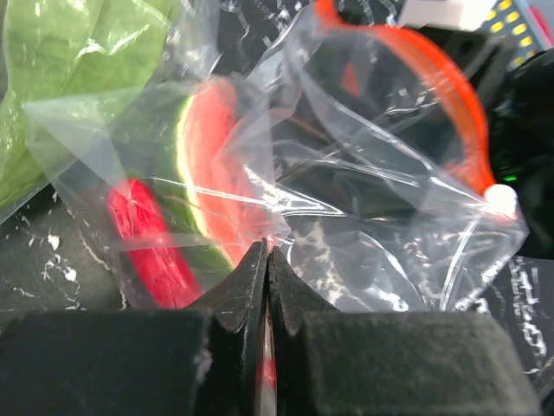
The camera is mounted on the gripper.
> Let me know the depth of the point at (15,315). Answer in centimetres. A rough figure will do.
Roughly 18cm
> Let me know the depth of the point at (534,363). Answer in centimetres. A rough figure will do.
Roughly 36cm
> Let me know the depth of the point at (91,40). Answer in centimetres. A rough figure will do.
Roughly 15cm
> Let me know the depth of the point at (73,270). Answer in centimetres. A rough figure will do.
Roughly 20cm
